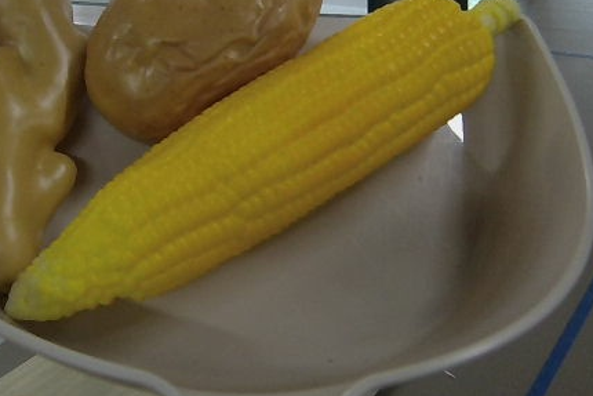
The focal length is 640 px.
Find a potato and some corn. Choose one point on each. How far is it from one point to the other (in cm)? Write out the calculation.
Potato: at (221, 8), depth ≈ 18.5 cm
Corn: at (301, 133), depth ≈ 17.3 cm
Difference across the image ≈ 4.1 cm
Depth difference = 18.5 − 17.3 = 1.2 cm
Total distance = √(difference across the image² + depth difference²) = √(4.1² + 1.2²) = 4.3 cm
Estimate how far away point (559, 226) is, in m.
0.167
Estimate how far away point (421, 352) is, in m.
0.158
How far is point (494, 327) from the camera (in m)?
0.145
